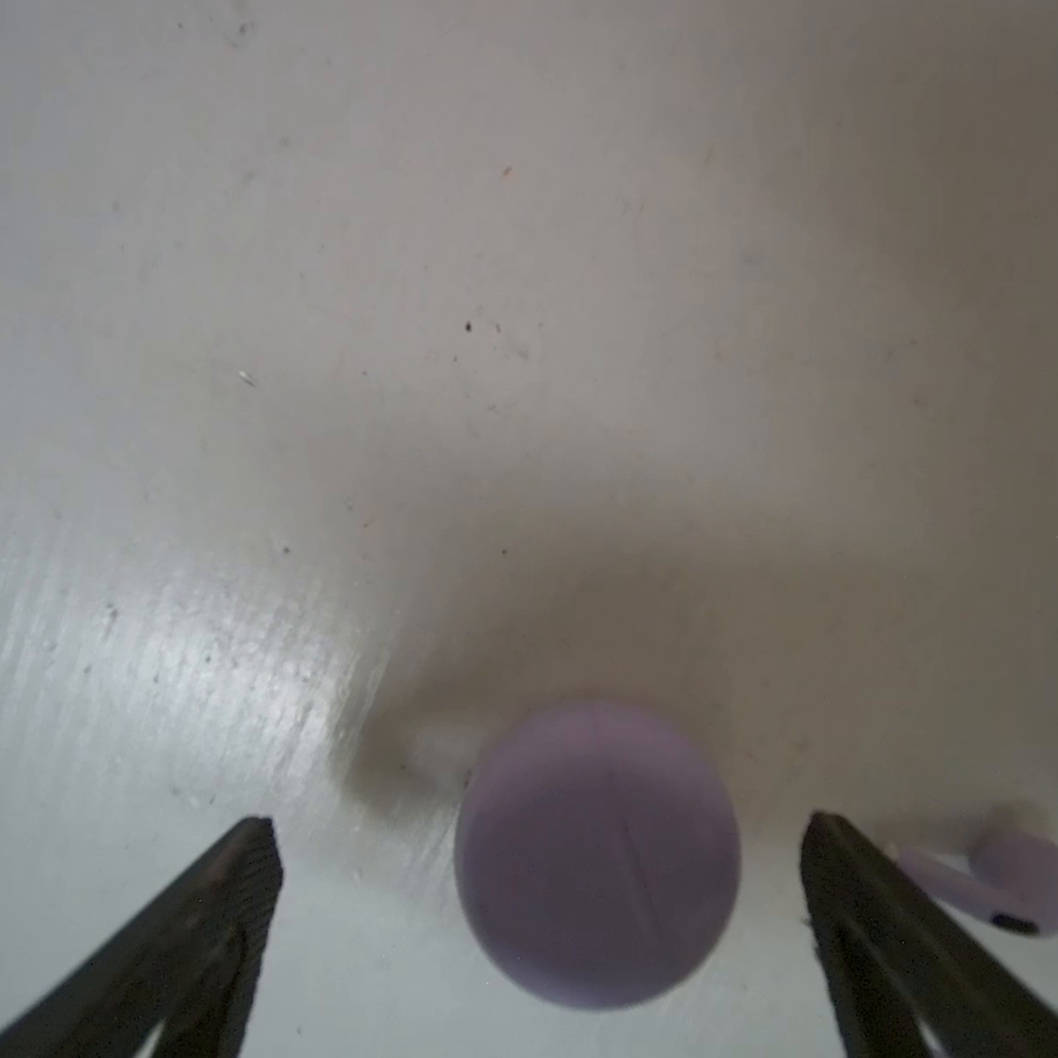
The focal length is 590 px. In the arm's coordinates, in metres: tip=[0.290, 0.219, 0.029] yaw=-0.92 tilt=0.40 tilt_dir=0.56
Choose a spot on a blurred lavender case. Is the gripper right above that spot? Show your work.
Blurred lavender case: at (599, 861)
Where the gripper would land: (534, 834)
Gap right in the image ≈ 0.011 m
Gap up in the image ≈ -0.003 m
Image right, in the arm's axes = (cos(yaw), sin(yaw)) = (cos(-0.92), sin(-0.92)) = (0.606, -0.796)
Image up, in the arm's axes = (-sin(yaw), cos(yaw)) = (0.796, 0.606)
Move = gap right * image right + gap up * image up = 0.011 * (0.606, -0.796) + (-0.003) * (0.796, 0.606) = (0.004, -0.011) m
New position = tip + move = (0.290, 0.219) + (0.004, -0.011) = (0.294, 0.208) m
Length of the move = sqrt(0.004^2 + (-0.011)^2) = 0.012 m
Lined up (within 0.02 m)? 0.012 < 0.02, so yes
